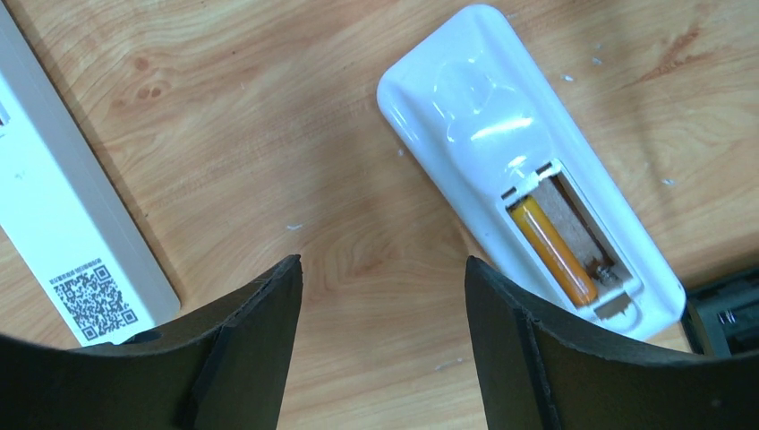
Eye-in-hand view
- Splitting the image down the middle and listing items per half, on which half's list, right or left, does the QR code located at (94, 302) appear?
- left
- If you stood in front of the camera, facing it, which way, right or left, would you turn your head to look straight at the QR code located at (94, 302)?
- right
